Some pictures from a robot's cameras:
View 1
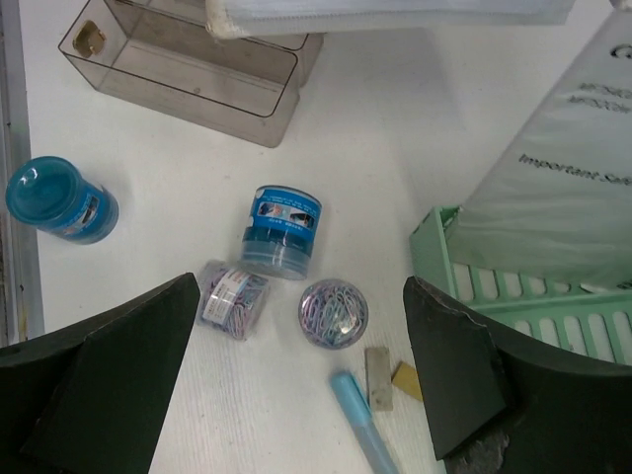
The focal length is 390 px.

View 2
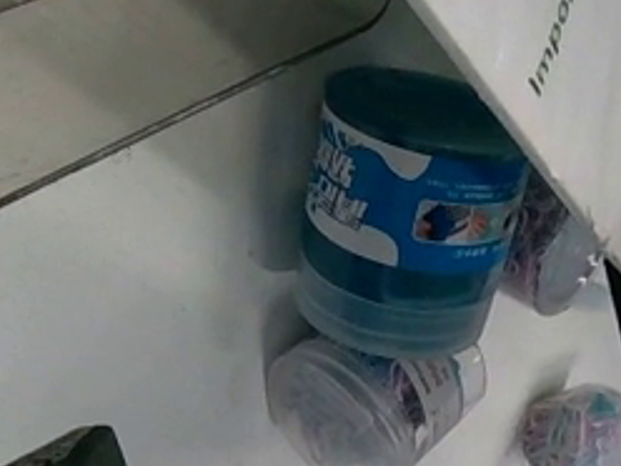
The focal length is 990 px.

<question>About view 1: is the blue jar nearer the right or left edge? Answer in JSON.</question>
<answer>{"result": "left"}</answer>
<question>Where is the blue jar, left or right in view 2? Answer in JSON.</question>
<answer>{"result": "right"}</answer>
